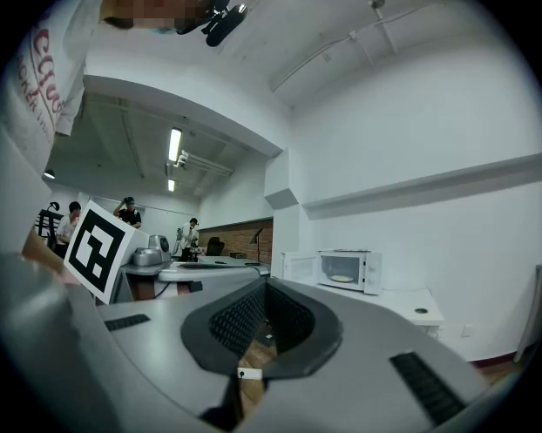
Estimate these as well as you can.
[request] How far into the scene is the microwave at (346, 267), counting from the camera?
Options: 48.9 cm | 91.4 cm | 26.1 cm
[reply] 91.4 cm
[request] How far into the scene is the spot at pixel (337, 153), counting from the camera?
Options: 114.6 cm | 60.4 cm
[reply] 114.6 cm
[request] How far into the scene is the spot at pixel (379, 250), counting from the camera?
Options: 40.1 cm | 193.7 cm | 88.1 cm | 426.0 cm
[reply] 88.1 cm
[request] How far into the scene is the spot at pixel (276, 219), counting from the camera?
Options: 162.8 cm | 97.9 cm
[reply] 162.8 cm
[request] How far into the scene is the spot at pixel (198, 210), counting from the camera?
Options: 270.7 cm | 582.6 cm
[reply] 582.6 cm
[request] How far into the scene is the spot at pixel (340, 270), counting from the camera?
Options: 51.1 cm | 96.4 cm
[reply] 96.4 cm
